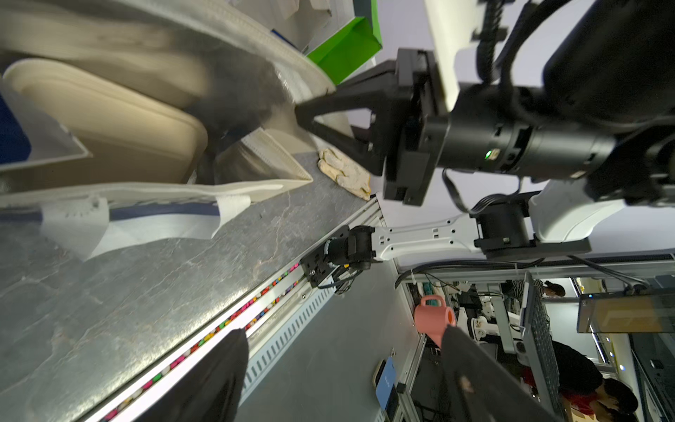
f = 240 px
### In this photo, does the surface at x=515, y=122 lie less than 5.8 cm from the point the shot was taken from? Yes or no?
No.

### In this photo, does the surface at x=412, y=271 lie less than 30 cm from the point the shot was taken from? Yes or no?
No.

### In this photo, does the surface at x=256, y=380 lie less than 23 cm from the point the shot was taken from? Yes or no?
No.

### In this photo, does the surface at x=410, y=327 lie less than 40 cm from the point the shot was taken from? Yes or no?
No.

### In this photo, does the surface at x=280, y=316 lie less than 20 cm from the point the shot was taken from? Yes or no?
No.

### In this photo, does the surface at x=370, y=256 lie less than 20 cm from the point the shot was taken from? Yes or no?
No.

